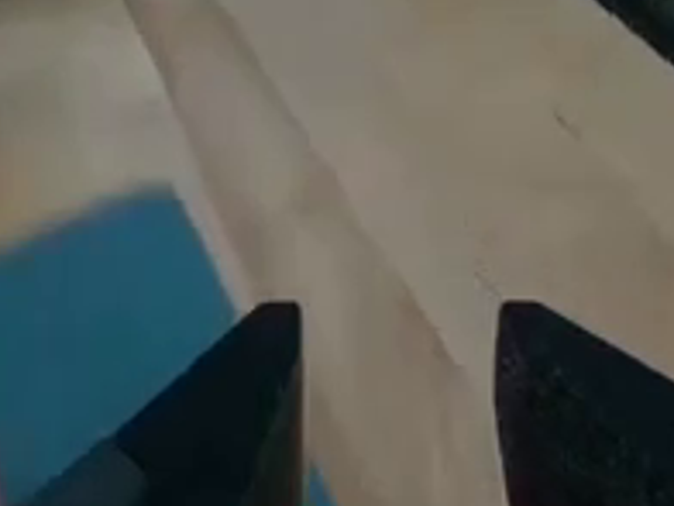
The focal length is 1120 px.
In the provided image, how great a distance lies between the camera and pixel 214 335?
1.374ft

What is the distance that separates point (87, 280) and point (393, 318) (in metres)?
0.13

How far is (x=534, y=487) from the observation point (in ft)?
0.31

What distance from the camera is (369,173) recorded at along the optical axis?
0.47 metres

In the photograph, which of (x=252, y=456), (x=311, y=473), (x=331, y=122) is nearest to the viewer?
(x=252, y=456)

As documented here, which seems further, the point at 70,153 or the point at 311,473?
the point at 70,153

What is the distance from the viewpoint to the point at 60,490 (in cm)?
6.9

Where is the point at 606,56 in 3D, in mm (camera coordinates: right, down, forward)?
(119, -87, 490)

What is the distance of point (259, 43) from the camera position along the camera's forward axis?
21.61 inches

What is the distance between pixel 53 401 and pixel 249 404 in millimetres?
345

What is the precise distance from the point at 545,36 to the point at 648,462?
0.46 metres

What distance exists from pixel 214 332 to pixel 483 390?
10.4 cm

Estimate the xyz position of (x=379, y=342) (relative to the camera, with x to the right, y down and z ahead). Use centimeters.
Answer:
(1.5, 3.1, 40.4)

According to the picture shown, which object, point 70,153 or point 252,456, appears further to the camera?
point 70,153

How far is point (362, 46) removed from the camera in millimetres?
530

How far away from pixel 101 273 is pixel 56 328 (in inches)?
1.16

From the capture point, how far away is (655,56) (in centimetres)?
48.4

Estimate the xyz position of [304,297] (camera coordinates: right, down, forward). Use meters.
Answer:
(-0.013, 0.016, 0.425)

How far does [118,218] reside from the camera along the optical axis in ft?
1.55

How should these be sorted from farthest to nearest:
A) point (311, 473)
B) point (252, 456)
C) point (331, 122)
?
point (331, 122)
point (311, 473)
point (252, 456)

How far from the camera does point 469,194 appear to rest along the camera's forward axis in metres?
0.45

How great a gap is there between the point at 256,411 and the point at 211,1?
20.73 inches
